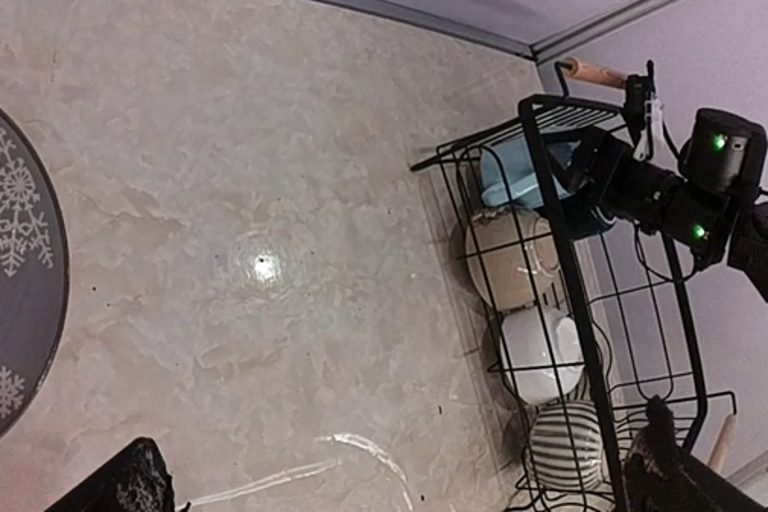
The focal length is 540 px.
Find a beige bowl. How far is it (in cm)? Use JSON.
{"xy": [496, 248], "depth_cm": 47.2}
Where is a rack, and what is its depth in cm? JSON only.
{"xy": [641, 368], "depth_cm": 77.5}
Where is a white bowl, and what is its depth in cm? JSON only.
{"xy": [523, 327], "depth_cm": 51.5}
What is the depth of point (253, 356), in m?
0.37
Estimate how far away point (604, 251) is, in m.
0.80
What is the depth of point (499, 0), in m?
0.69
